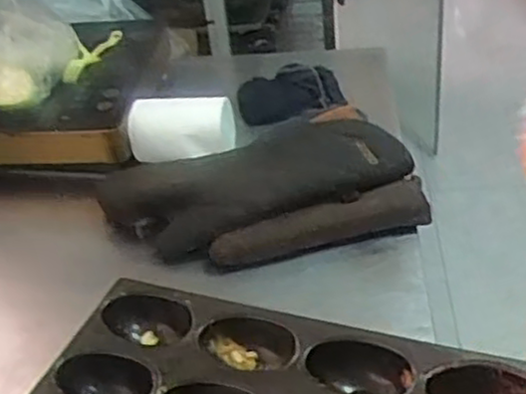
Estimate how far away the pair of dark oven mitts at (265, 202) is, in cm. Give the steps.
Edges: (112, 226), (410, 154)
Real span ≈ 33.7 cm
Apparent span = √((410 − 112)² + (226 − 154)²) = 307 px
Focal length ≈ 740 px
Depth = focal length × real span ÷ apparent span = 740 × 33.7 ÷ 307 = 81.2 cm
